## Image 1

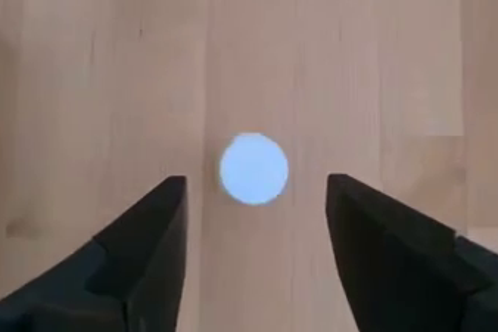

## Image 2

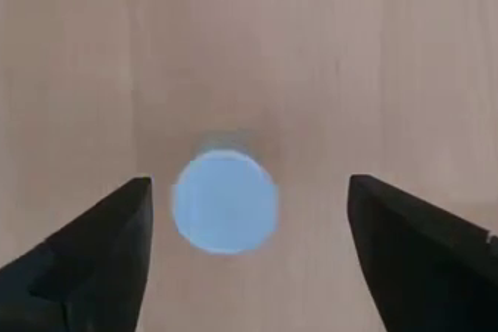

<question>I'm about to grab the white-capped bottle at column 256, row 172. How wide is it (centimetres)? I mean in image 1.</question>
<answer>Looks like 2.7 centimeters.</answer>
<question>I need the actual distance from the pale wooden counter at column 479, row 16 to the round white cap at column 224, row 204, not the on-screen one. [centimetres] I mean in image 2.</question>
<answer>It comes to 12.6 centimeters.</answer>
